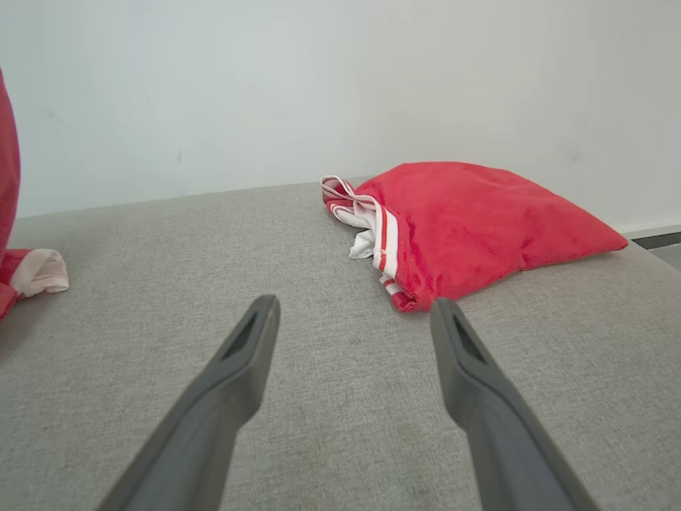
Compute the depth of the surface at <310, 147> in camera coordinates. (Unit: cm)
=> 64.6 centimetres, roughly.
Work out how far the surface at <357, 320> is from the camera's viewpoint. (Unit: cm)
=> That's 24.1 centimetres.
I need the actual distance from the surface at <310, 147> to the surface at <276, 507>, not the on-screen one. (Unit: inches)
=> About 22.1 inches, straight-line.
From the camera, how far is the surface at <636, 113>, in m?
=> Close to 0.720 metres.
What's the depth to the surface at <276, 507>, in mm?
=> It's 164 millimetres away.
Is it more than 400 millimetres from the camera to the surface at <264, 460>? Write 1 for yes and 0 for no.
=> 0
